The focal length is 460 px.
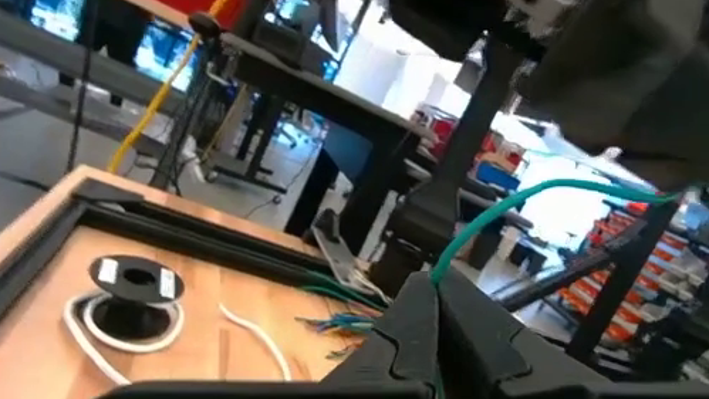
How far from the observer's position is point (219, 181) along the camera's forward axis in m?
3.486

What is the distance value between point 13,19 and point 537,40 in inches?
82.33

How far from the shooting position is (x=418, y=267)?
0.593 m

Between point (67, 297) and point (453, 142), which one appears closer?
point (67, 297)

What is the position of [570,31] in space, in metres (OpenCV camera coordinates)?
(0.070, -0.054, 0.145)

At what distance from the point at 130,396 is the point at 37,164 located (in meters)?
2.884

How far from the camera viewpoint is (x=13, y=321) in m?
0.305

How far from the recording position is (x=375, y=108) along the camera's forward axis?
90.0 centimetres

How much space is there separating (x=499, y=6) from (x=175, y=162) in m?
1.996

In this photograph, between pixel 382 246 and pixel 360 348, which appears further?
pixel 382 246

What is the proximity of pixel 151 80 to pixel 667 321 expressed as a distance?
1860mm

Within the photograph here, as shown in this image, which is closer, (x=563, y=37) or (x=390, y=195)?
(x=563, y=37)

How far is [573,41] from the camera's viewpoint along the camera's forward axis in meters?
0.145

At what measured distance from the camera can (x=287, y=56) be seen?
0.844m

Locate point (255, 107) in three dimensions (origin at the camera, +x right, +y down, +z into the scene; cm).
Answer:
(-77.3, -72.3, 369.3)

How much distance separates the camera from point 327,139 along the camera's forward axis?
1.379 metres

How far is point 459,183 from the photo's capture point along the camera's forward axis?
0.570 m
